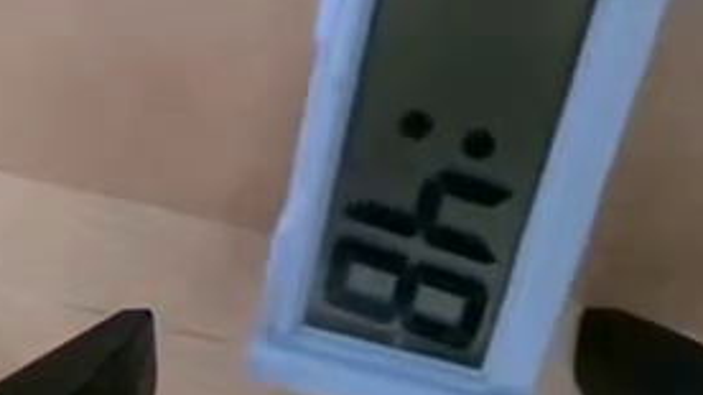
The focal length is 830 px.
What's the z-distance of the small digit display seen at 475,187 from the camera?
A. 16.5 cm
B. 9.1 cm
B
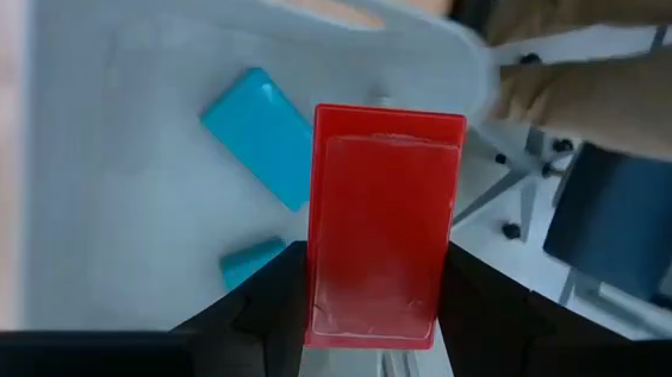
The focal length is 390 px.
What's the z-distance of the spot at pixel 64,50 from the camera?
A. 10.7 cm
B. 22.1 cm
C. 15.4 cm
C
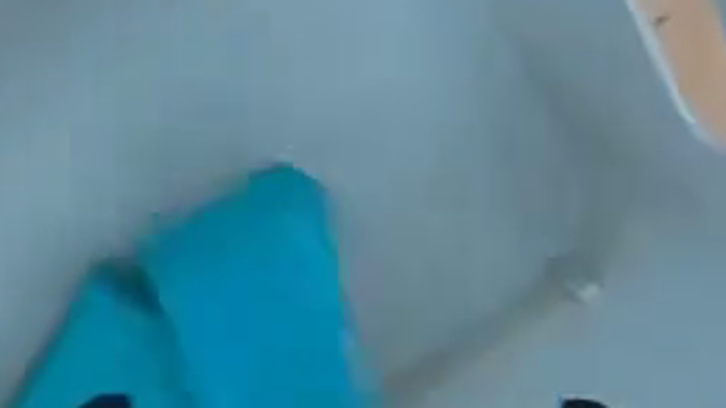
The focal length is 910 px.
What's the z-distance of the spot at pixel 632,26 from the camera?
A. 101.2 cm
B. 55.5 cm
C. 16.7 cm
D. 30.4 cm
C
